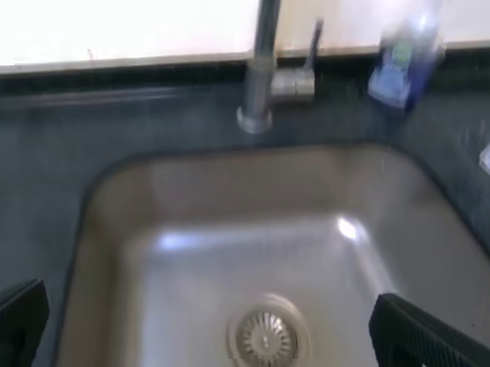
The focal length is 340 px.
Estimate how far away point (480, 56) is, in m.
0.552
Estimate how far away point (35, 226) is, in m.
0.361
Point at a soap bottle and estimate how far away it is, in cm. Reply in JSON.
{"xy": [410, 54], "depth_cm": 44.4}
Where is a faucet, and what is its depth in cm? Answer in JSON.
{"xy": [286, 83], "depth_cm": 43.1}
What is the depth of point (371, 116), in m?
0.484
